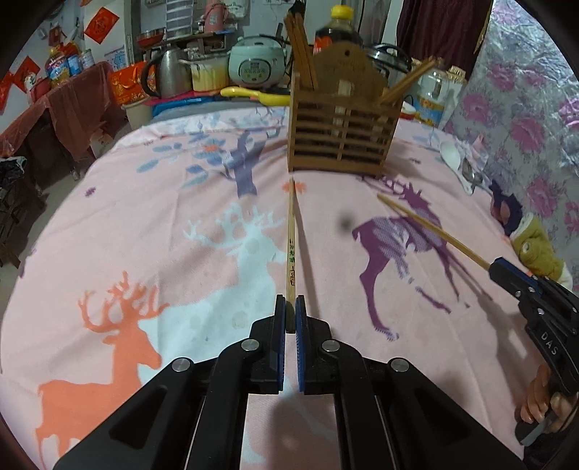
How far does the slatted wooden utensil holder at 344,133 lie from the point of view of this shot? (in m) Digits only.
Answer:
0.26
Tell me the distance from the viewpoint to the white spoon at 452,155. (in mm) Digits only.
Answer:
411
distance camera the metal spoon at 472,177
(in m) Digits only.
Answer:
0.38
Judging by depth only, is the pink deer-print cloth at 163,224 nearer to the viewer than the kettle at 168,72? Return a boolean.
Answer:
True
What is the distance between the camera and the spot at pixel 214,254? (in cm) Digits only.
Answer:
19
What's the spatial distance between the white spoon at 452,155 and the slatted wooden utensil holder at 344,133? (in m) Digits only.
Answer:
0.37
